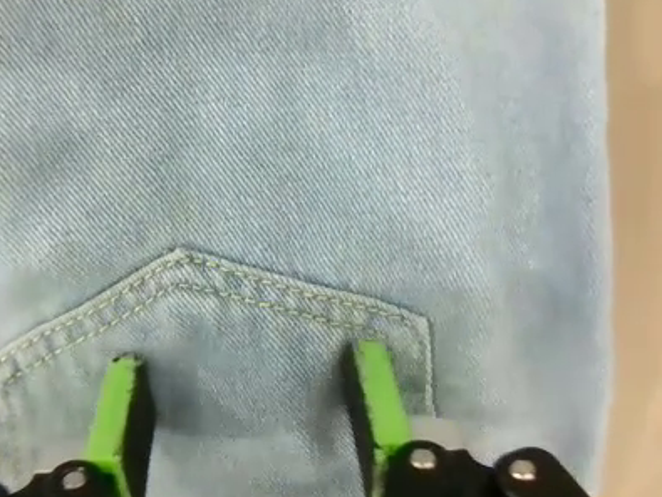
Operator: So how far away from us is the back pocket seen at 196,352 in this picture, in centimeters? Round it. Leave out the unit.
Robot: 14
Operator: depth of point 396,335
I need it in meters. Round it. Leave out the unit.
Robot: 0.15
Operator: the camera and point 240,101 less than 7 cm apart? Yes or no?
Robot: no
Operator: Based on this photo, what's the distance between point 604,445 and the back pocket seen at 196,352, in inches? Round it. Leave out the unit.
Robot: 5
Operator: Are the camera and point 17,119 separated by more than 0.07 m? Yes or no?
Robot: yes
